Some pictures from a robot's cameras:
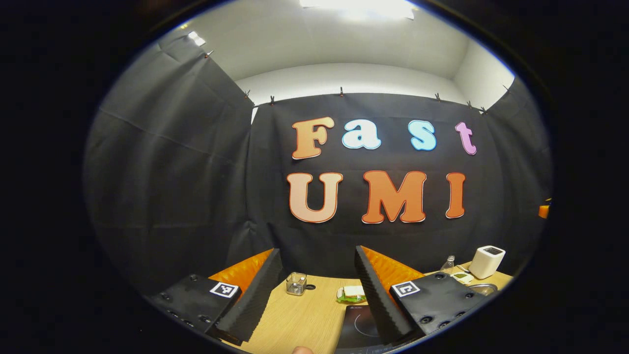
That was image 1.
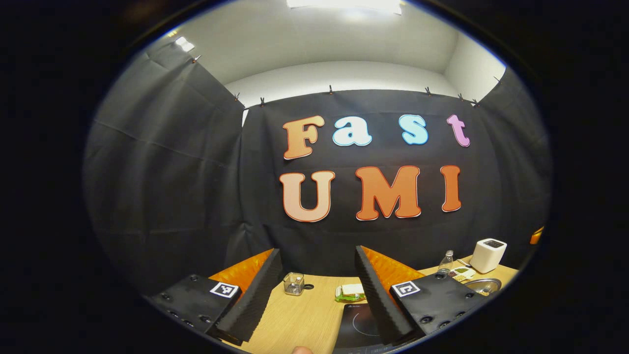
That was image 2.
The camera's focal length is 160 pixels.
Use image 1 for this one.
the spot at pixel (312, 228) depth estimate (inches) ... 33.8
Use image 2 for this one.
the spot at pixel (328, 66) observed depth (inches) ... 89.0
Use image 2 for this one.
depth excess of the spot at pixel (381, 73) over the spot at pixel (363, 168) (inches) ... 37.7
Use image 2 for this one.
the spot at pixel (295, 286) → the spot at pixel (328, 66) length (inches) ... 135.8
